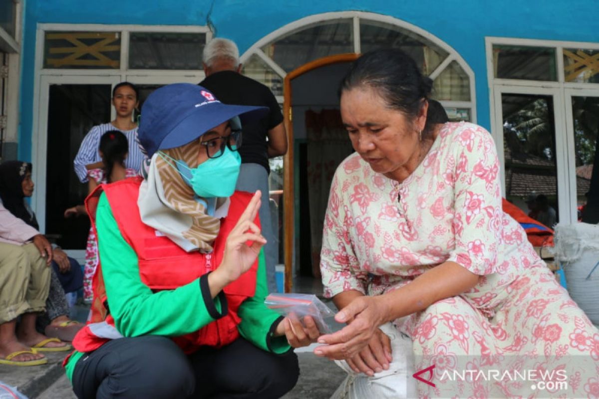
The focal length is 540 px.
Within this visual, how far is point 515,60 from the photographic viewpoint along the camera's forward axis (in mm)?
5637

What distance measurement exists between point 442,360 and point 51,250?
2.67 meters

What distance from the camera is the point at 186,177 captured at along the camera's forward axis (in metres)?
1.64

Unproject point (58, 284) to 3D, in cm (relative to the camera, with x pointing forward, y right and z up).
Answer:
(353, -156, -55)

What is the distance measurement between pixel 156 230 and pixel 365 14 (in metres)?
4.44

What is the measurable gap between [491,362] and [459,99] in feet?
14.3

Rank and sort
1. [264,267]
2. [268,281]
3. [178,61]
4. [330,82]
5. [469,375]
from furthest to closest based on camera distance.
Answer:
[330,82] > [178,61] > [268,281] > [264,267] > [469,375]

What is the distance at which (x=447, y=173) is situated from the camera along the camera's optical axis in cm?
176

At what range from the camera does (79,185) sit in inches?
203

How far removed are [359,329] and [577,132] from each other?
17.4 feet

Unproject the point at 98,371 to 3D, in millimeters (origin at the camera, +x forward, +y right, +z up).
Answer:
(1509, -558, -477)

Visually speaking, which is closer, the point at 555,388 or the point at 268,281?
the point at 555,388

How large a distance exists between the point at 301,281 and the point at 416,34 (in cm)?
396

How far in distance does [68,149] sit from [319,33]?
270cm

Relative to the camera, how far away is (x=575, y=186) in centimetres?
578

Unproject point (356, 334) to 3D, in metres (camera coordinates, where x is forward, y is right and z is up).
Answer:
(1.44, 0.15, -0.36)

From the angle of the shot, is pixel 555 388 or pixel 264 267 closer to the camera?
pixel 555 388

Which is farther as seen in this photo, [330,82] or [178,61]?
[330,82]

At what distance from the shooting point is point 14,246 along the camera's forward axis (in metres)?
3.03

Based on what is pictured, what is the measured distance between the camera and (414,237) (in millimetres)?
1754

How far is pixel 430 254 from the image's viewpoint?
5.74ft

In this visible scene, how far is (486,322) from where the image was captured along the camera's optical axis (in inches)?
68.6

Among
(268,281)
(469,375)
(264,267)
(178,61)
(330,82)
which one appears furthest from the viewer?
(330,82)
